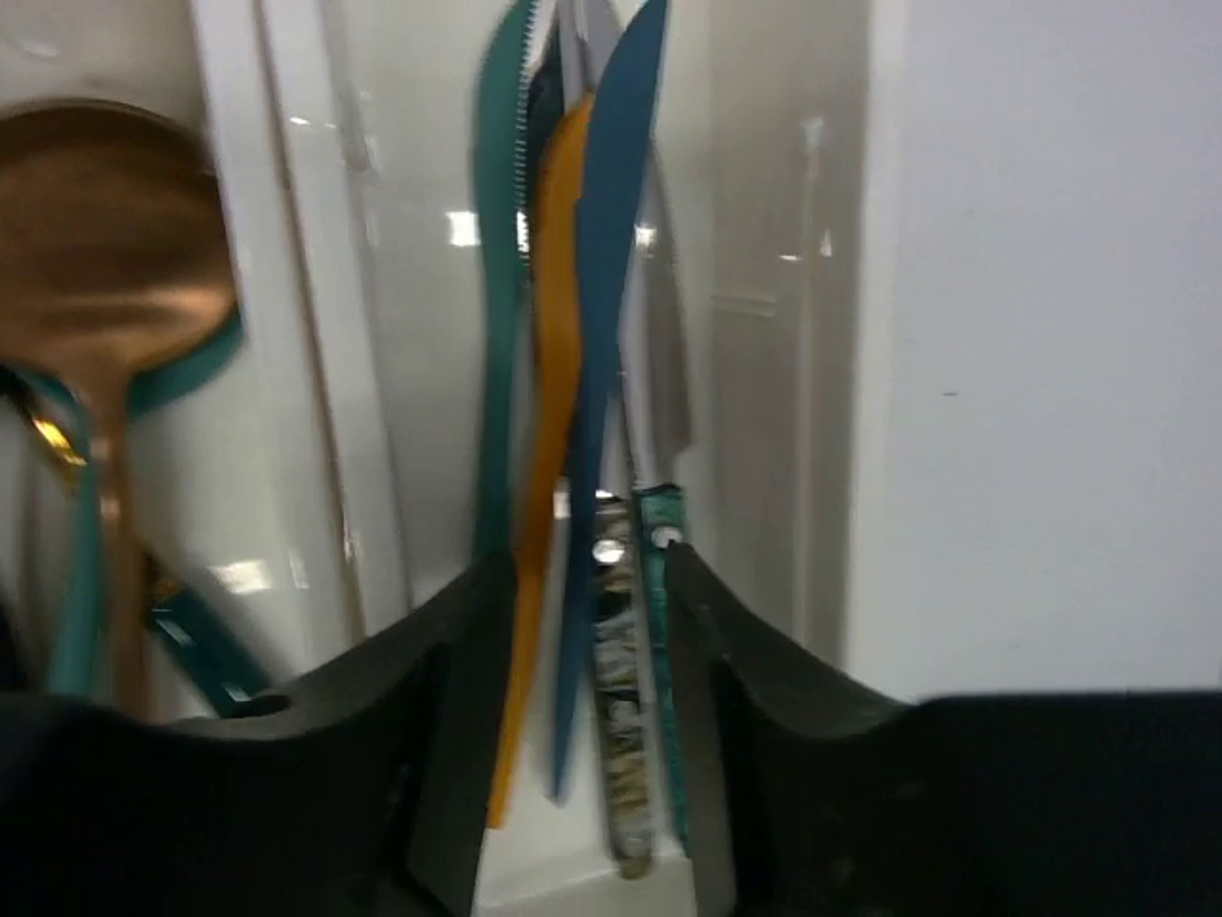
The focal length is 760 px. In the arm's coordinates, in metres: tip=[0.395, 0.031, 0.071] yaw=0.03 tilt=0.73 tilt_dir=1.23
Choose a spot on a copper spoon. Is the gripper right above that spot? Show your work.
Copper spoon: pixel (105, 213)
Where the gripper would land: (550, 519)
Offset right in the image ≈ -0.076 m
Offset up in the image ≈ 0.064 m
Image right, in the arm's axes = (cos(yaw), sin(yaw)) = (cos(0.03), sin(0.03)) = (1.000, 0.030)
Image up, in the arm's axes = (-sin(yaw), cos(yaw)) = (-0.030, 1.000)
Move = offset right × image right + offset up × image up = -0.076 × (1.000, 0.030) + 0.064 × (-0.030, 1.000) = (-0.078, 0.062) m
New position = tip + move = (0.395, 0.031) + (-0.078, 0.062) = (0.317, 0.093) m
Distance to move = √((-0.078)² + 0.062²) = 0.100 m
Lined up (within 0.02 m)? 0.100 ≥ 0.02, so no
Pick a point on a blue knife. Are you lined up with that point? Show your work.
Blue knife: pixel (611, 287)
Where the gripper would land: (550, 519)
Offset right in the image ≈ 0.012 m
Offset up in the image ≈ 0.053 m
Image right, in the arm's axes = (cos(yaw), sin(yaw)) = (cos(0.03), sin(0.03)) = (1.000, 0.030)
Image up, in the arm's axes = (-sin(yaw), cos(yaw)) = (-0.030, 1.000)
Move = offset right × image right + offset up × image up = 0.012 × (1.000, 0.030) + 0.053 × (-0.030, 1.000) = (0.010, 0.053) m
New position = tip + move = (0.395, 0.031) + (0.010, 0.053) = (0.405, 0.084) m
Distance to move = √(0.010² + 0.053²) = 0.054 m
Lined up (within 0.02 m)? 0.054 ≥ 0.02, so no
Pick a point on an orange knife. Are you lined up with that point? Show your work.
Orange knife: pixel (545, 344)
Where the gripper would land: (550, 519)
Offset right in the image ≈ -0.002 m
Offset up in the image ≈ 0.041 m
Image right, in the arm's axes = (cos(yaw), sin(yaw)) = (cos(0.03), sin(0.03)) = (1.000, 0.030)
Image up, in the arm's axes = (-sin(yaw), cos(yaw)) = (-0.030, 1.000)
Move = offset right × image right + offset up × image up = -0.002 × (1.000, 0.030) + 0.041 × (-0.030, 1.000) = (-0.003, 0.041) m
New position = tip + move = (0.395, 0.031) + (-0.003, 0.041) = (0.392, 0.072) m
Distance to move = √((-0.003)² + 0.041²) = 0.041 m
Lined up (within 0.02 m)? 0.041 ≥ 0.02, so no
